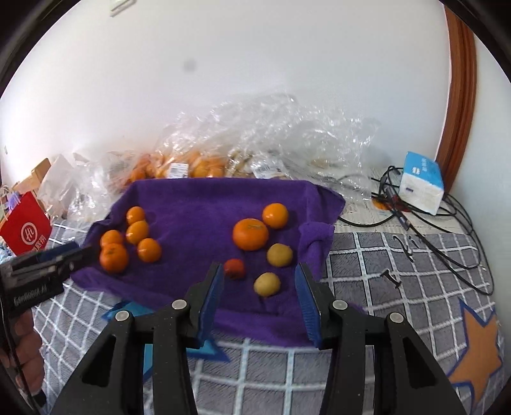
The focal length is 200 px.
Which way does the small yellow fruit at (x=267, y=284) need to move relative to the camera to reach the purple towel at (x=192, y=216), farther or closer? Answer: farther
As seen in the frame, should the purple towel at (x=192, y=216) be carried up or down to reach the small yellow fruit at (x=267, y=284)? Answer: down
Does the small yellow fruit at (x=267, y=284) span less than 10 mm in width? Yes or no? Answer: no
